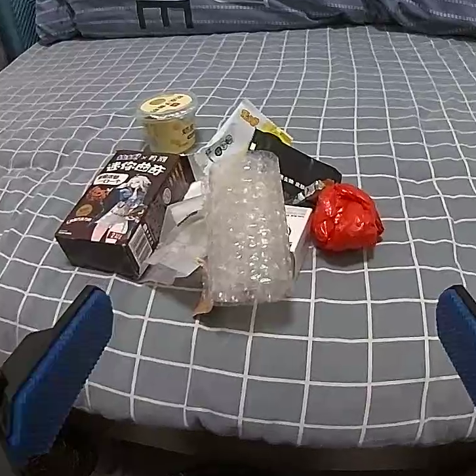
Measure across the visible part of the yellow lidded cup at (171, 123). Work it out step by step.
Physical size ≈ 7.3 cm
Opposite edges: (142, 125), (196, 122)
Apparent size = √((196 - 142)² + (125 - 122)²) = 54 px
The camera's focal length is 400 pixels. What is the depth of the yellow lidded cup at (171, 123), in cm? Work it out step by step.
Depth = focal length · physical size / apparent size = 400 · 7.3 / 54 = 54.1 cm
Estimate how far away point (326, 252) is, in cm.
38.7
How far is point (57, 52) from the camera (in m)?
0.976
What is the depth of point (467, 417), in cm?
26.7
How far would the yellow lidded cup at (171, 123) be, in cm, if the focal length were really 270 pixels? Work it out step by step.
Depth = focal length · physical size / apparent size = 270 · 7.3 / 54 = 36.5 cm
